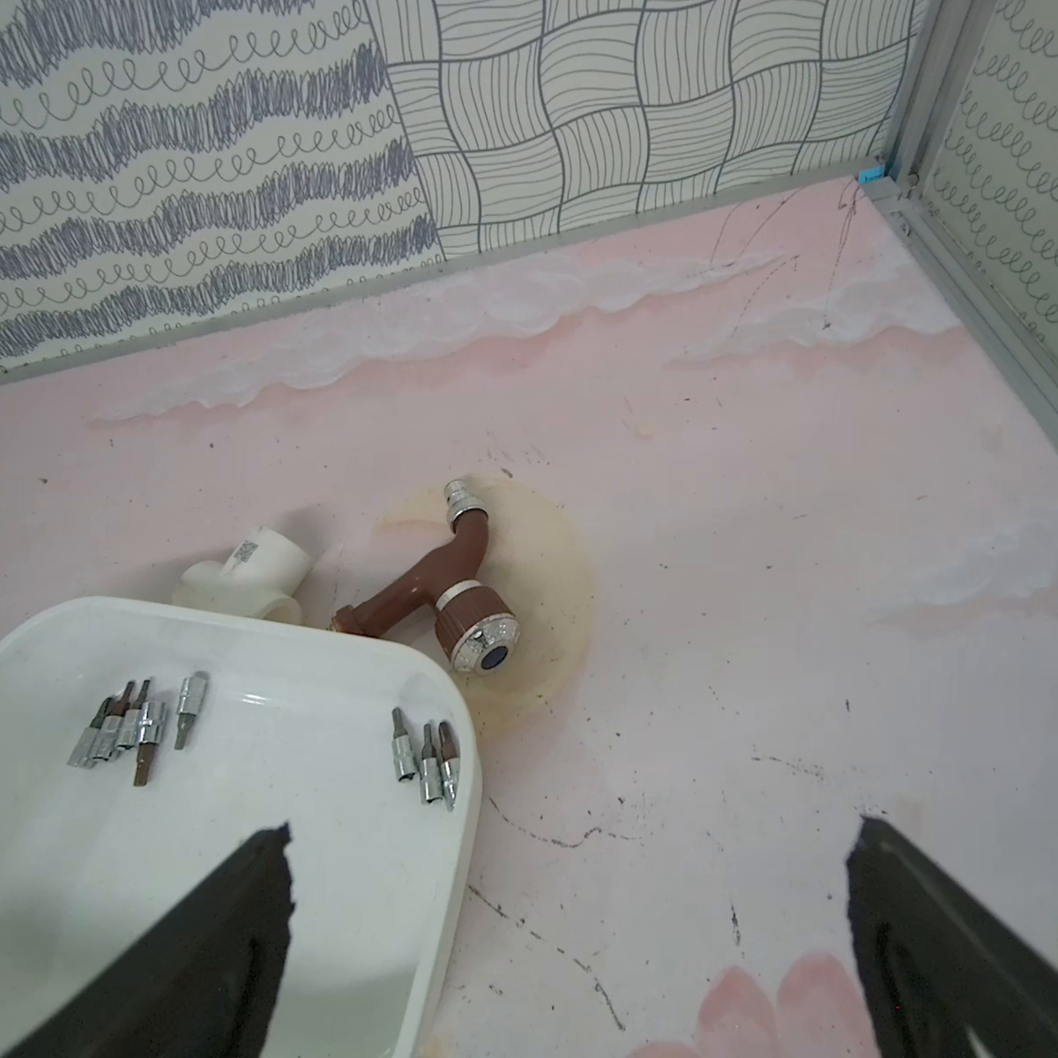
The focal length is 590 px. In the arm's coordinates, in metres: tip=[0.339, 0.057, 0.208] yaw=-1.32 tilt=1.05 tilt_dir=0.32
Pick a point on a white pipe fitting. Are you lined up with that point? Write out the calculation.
White pipe fitting: pixel (251, 569)
Where the gripper would land, going straight down: (617, 908)
Offset right in the picture ≈ -0.185 m
Offset up in the picture ≈ 0.140 m
Picture right, in the arm's axes = (cos(yaw), sin(yaw)) = (cos(-1.32), sin(-1.32)) = (0.248, -0.969)
Picture up, in the arm's axes = (-sin(yaw), cos(yaw)) = (0.969, 0.248)
Move = offset right × picture right + offset up × picture up = -0.185 × (0.248, -0.969) + 0.140 × (0.969, 0.248) = (0.090, 0.214) m
Target = tip + move = (0.339, 0.057) + (0.090, 0.214) = (0.429, 0.271) m
Distance to move = √(0.090² + 0.214²) = 0.232 m
Lined up (within 0.02 m)? 0.232 ≥ 0.02, so no
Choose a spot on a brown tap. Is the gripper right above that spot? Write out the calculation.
Brown tap: pixel (456, 595)
Where the gripper would land, going straight down: (617, 908)
Offset right in the picture ≈ -0.073 m
Offset up in the picture ≈ 0.122 m
Picture right, in the arm's axes = (cos(yaw), sin(yaw)) = (cos(-1.32), sin(-1.32)) = (0.248, -0.969)
Picture up, in the arm's axes = (-sin(yaw), cos(yaw)) = (0.969, 0.248)
Move = offset right × picture right + offset up × picture up = -0.073 × (0.248, -0.969) + 0.122 × (0.969, 0.248) = (0.100, 0.101) m
Target = tip + move = (0.339, 0.057) + (0.100, 0.101) = (0.439, 0.158) m
Distance to move = √(0.100² + 0.101²) = 0.142 m
Lined up (within 0.02 m)? 0.142 ≥ 0.02, so no
